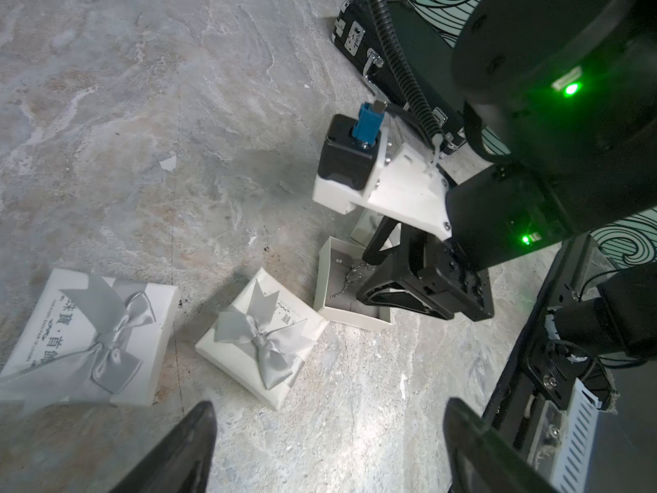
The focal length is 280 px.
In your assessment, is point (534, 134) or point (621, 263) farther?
point (621, 263)

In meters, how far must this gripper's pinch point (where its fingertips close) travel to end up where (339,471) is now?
0.171

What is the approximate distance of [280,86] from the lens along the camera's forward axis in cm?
40.2

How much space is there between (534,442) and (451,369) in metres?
0.114

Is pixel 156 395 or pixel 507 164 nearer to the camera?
pixel 507 164

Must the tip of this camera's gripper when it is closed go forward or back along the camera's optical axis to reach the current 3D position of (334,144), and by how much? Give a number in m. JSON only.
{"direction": "forward", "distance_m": 0.067}

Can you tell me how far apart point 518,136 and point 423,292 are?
0.107 metres

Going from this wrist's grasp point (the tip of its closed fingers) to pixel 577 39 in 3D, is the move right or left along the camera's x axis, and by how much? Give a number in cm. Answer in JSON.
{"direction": "right", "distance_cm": 8.0}

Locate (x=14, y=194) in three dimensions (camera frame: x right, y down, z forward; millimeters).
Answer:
(-250, -38, 221)

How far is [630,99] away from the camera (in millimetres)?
98

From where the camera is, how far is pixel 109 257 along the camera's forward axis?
227mm

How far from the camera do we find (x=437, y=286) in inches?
7.00

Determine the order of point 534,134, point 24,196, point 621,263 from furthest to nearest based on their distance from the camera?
point 621,263, point 24,196, point 534,134

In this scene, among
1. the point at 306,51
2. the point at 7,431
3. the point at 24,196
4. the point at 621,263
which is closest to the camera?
the point at 7,431

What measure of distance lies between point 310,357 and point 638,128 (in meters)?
0.240

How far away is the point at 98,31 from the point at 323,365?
0.430 meters

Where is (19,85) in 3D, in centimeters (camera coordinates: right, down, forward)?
(-28.8, -14.1, 26.2)

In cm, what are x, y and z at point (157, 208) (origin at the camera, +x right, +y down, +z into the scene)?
(-15.9, -3.2, 25.8)

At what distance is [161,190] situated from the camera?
0.268 m

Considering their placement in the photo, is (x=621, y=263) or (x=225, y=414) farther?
(x=621, y=263)

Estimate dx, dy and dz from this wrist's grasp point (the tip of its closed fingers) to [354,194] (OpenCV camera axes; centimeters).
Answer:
(1.6, -8.3, 8.2)

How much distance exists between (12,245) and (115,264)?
0.066 meters

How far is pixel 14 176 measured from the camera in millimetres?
227

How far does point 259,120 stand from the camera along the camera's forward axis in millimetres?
357

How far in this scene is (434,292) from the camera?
185 mm

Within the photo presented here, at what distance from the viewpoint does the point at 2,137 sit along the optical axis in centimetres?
23.7

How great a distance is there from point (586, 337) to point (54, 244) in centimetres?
55.5
